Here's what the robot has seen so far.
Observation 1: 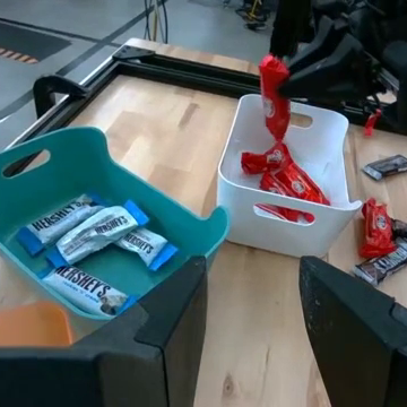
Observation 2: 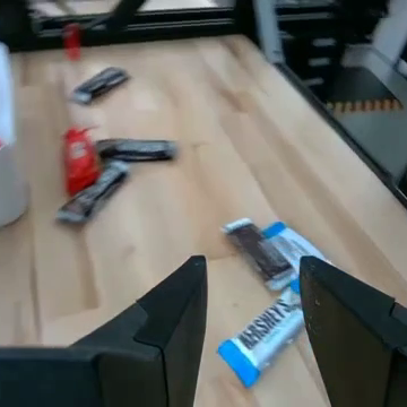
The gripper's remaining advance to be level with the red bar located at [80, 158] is 25.5cm.
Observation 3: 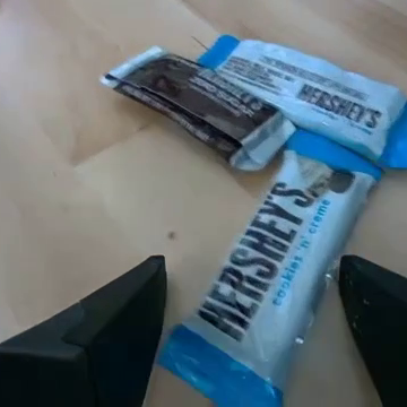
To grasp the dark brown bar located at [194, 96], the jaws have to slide left.
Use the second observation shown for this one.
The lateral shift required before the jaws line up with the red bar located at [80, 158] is 14.8cm left.
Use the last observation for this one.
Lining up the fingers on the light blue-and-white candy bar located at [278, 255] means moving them 0.6cm right and 0.6cm up.
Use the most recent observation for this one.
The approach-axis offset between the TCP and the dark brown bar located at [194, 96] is 4.3cm.
